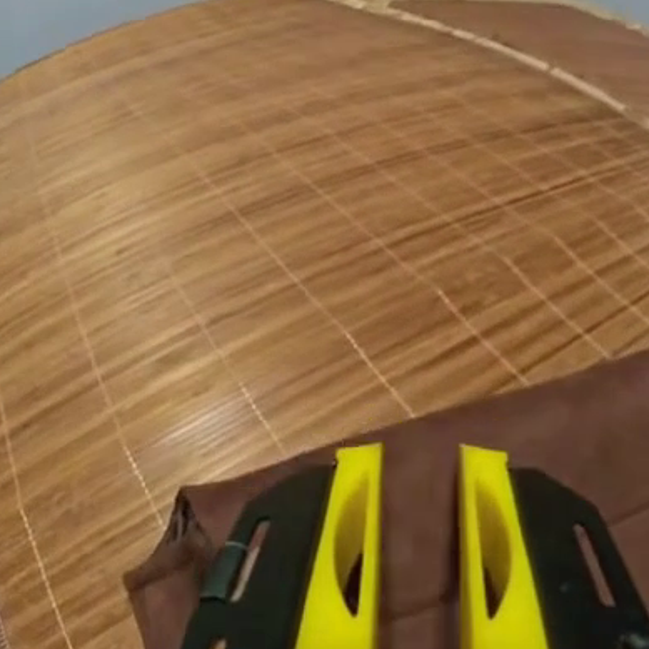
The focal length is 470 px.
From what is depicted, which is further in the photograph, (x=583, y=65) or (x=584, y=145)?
(x=583, y=65)

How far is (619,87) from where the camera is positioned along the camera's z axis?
2.138ft

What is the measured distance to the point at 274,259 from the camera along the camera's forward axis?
36.1 centimetres

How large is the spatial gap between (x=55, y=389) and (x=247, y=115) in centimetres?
39.1

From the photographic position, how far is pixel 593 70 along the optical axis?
2.292ft

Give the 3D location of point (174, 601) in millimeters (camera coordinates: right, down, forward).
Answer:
(-70, 113, 177)

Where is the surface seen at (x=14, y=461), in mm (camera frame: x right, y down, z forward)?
(-198, 70, 259)

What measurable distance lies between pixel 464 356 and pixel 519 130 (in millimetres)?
354

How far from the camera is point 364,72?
0.640 meters

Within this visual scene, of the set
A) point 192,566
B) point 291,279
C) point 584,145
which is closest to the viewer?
point 192,566

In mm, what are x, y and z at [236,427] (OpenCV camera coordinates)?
(-51, 56, 262)

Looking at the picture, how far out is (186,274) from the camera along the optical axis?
0.358 m

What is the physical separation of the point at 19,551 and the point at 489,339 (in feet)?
1.025

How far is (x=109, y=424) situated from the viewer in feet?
0.886

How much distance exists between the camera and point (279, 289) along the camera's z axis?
0.338m

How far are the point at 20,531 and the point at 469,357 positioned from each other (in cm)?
28.8

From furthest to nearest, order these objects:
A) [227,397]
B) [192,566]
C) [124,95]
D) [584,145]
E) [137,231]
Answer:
[124,95] > [584,145] > [137,231] > [227,397] > [192,566]

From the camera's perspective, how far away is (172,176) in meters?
0.466

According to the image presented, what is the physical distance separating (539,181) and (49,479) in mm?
467

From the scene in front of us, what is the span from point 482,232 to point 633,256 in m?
0.134

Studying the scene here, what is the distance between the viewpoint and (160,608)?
175mm

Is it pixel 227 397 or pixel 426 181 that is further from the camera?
pixel 426 181
